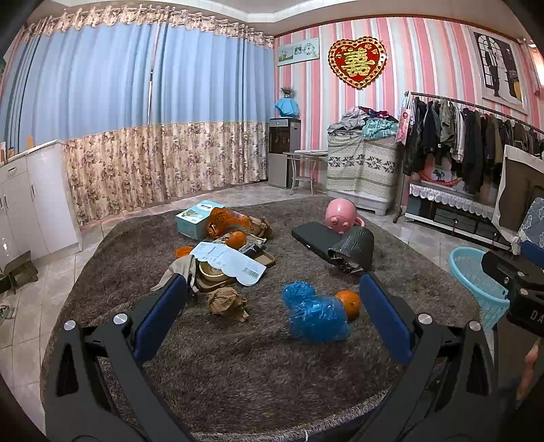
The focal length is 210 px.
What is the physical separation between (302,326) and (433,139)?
203.3 cm

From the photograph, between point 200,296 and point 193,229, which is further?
point 193,229

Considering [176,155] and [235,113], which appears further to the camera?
[235,113]

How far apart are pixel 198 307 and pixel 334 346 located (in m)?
0.189

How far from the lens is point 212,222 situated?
0.471 m

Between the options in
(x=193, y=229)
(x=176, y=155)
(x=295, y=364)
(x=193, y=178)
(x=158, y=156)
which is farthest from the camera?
(x=193, y=178)

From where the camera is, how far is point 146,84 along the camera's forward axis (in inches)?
65.13

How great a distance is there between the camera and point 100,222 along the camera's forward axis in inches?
66.56

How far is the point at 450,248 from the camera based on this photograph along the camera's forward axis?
1302 millimetres

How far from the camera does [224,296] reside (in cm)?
24.8

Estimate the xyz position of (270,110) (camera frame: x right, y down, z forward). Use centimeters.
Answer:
(-1.2, -164.8, 298.3)

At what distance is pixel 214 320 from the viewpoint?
24.7 cm

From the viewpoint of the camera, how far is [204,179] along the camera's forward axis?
8.610 feet

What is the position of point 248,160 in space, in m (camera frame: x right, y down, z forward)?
(-0.343, -0.814, 2.977)

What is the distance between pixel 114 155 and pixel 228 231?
204.6 centimetres

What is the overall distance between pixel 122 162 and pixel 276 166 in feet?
6.752

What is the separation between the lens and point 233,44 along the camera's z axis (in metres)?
2.190

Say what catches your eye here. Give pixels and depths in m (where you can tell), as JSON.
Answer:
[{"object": "crumpled brown paper ball", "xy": [226, 303], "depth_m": 0.245}, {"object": "teal box", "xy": [195, 219], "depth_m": 0.447}, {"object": "black pouch", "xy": [335, 243]}, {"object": "orange", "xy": [350, 303], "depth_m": 0.249}, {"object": "brown shaggy table cover", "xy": [237, 367], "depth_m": 0.184}, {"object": "crumpled blue plastic wrapper", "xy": [314, 314], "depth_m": 0.201}]
